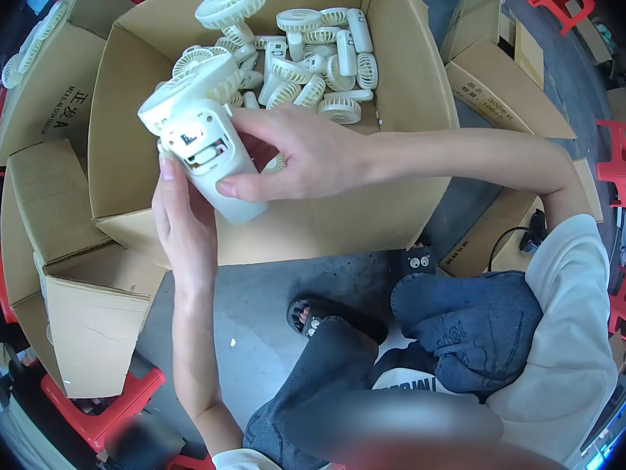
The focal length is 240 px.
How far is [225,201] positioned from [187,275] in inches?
2.55

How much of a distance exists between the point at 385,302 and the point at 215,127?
1.842ft

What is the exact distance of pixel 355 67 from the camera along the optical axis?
424 millimetres

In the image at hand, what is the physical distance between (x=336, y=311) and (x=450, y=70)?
668mm

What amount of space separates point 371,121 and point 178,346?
0.544 meters

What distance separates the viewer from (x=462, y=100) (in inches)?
18.97

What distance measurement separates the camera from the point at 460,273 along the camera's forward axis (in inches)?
18.45

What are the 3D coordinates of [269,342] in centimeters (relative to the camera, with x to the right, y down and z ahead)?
(-12.2, 30.3, 62.5)

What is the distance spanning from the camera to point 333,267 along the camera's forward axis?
1.900 ft

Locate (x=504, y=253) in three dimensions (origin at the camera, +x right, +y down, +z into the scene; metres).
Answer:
(0.397, 0.037, 0.380)

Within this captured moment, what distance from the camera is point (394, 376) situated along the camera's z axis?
260mm

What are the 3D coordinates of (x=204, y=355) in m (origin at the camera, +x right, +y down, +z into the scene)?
(-0.124, 0.137, 0.230)

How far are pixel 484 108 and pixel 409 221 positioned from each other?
0.464m

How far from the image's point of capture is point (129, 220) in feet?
0.935

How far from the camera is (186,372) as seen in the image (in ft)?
0.718

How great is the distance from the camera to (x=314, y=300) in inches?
23.27

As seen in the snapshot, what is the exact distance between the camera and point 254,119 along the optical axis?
0.473ft
